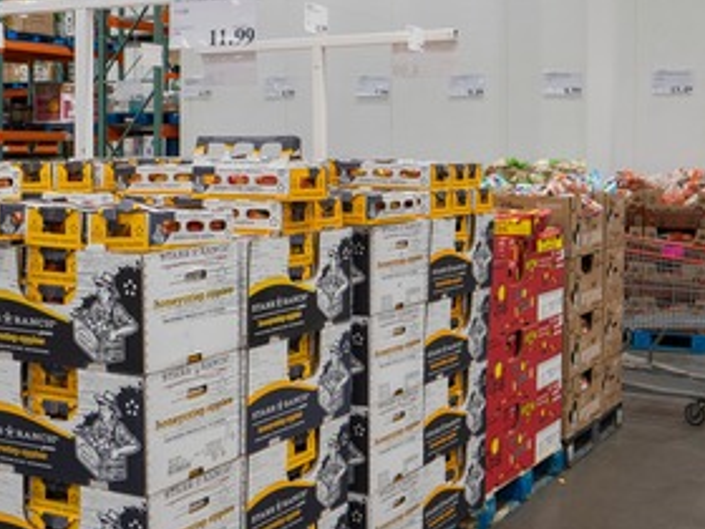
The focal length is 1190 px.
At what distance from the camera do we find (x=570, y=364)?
5897 mm

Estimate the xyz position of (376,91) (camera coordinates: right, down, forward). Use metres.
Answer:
(0.23, -1.68, 11.58)

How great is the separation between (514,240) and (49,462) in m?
2.51

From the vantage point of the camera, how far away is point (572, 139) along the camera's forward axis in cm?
1070

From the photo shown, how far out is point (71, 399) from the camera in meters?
3.00

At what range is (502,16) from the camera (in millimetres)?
10907

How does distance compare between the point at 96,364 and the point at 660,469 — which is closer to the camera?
the point at 96,364

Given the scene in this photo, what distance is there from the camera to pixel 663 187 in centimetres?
987

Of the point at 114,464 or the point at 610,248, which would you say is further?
the point at 610,248

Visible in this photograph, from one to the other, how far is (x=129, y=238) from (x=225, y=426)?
59cm

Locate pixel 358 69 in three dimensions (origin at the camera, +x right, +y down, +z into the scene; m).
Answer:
(0.06, -1.92, 11.67)

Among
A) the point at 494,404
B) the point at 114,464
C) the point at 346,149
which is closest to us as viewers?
the point at 114,464

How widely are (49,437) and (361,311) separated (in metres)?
1.23

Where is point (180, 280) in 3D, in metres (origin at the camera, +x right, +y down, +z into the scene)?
(-0.43, 0.04, 2.99)

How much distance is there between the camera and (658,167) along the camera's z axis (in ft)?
37.9

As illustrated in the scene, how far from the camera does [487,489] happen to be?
4.97 meters

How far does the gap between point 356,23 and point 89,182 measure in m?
7.44

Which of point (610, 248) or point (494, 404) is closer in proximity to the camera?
point (494, 404)

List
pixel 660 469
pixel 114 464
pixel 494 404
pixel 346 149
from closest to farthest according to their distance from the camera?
pixel 114 464, pixel 494 404, pixel 660 469, pixel 346 149

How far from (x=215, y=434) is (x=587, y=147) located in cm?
803

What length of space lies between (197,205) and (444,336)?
138cm

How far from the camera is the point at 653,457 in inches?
243

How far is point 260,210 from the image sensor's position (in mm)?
3464
